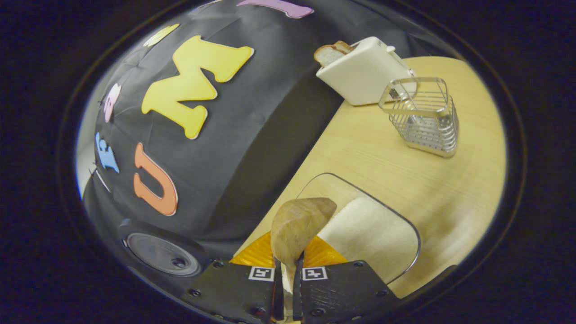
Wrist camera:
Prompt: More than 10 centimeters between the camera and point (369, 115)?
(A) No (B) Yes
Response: B

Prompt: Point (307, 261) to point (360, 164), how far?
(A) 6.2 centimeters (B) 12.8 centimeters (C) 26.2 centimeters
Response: C

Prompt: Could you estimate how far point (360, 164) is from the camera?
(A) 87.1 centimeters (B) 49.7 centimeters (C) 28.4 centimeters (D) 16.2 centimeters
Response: C

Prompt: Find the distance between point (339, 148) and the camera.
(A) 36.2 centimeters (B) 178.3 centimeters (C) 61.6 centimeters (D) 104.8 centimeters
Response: A

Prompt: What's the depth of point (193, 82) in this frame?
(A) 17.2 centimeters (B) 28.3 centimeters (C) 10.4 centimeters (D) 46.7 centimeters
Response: B

